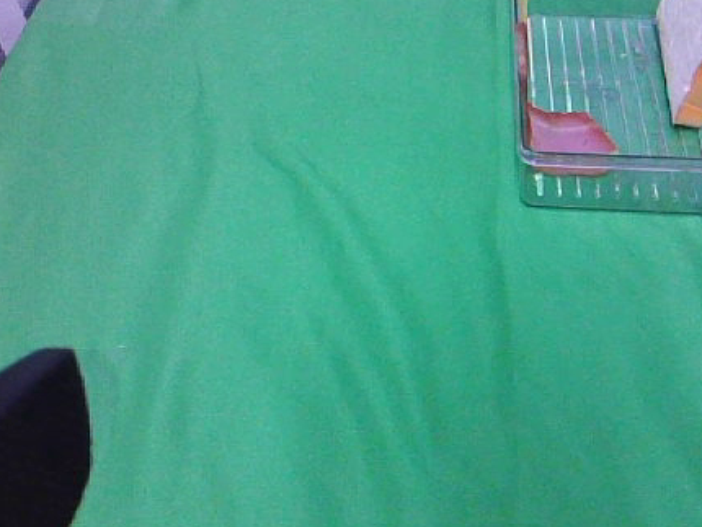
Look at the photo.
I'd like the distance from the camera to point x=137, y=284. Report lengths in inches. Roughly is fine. 17 inches
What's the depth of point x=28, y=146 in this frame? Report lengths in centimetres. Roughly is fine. 49 centimetres
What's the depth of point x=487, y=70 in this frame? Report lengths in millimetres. 519 millimetres
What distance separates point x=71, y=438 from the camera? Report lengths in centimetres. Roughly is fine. 12 centimetres
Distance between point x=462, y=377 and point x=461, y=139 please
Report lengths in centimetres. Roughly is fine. 16 centimetres
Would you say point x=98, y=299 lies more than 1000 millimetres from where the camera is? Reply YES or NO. NO
